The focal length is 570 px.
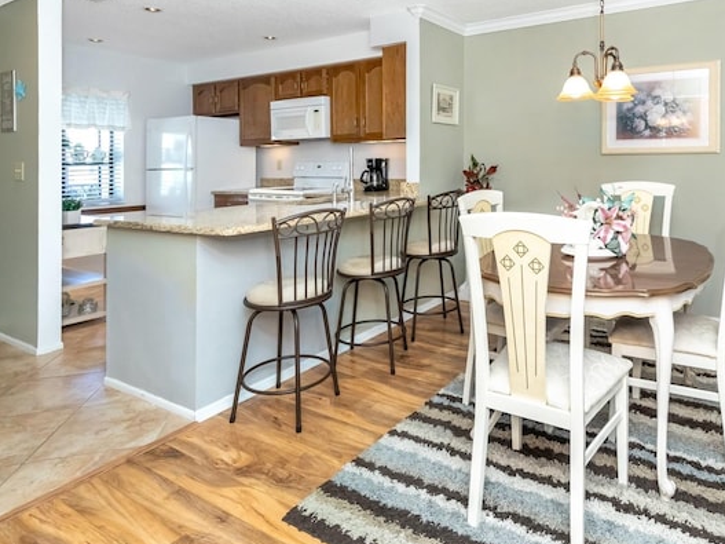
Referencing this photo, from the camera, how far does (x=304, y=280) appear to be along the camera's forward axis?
8.68 feet

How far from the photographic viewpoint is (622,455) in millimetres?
2036

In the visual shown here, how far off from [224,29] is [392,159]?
180 centimetres

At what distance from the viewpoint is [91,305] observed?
4.45 m

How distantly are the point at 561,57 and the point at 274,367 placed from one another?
3145mm

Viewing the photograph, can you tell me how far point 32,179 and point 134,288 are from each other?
4.45 ft

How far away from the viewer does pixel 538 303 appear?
164 cm

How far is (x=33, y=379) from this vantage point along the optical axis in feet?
10.8

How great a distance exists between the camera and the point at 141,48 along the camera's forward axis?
18.1 feet

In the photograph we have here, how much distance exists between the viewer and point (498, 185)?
4.69 meters

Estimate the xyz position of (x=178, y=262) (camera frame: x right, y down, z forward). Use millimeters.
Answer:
(-859, -47, 2685)

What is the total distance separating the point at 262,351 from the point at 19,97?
7.67 ft

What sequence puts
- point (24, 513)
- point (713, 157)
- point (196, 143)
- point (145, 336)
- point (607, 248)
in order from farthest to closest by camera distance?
point (196, 143) → point (713, 157) → point (145, 336) → point (607, 248) → point (24, 513)

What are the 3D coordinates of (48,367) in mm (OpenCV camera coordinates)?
(-1866, 563, 3473)

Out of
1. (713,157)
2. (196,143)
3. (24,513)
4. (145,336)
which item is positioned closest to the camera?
(24,513)

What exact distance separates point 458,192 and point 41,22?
9.44 feet

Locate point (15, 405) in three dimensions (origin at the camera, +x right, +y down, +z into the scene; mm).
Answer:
(-1729, 665, 2925)

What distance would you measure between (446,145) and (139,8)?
2.53 m

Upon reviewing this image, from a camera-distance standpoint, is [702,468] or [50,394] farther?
[50,394]

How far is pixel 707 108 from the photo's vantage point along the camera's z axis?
3.73m

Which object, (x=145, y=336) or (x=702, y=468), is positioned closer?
(x=702, y=468)

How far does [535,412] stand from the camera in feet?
5.81

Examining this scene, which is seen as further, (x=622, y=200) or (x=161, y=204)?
(x=161, y=204)
